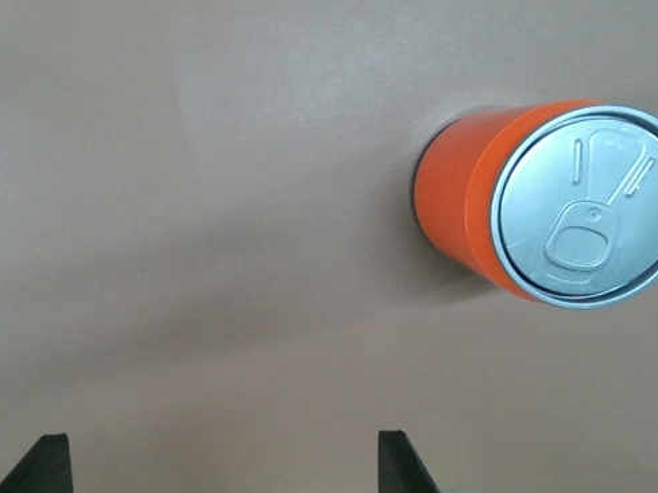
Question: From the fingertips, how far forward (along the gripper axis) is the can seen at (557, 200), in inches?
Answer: 10 in more.

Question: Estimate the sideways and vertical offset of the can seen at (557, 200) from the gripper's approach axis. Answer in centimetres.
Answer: Move 25 cm to the right and 7 cm up.

